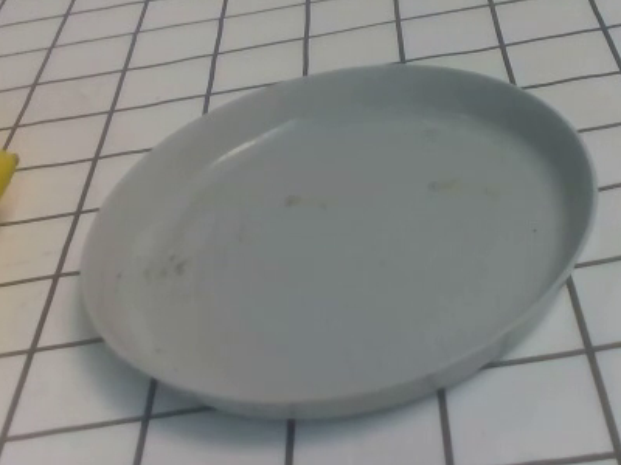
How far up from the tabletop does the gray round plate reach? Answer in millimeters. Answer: Its top is 18 millimeters up.
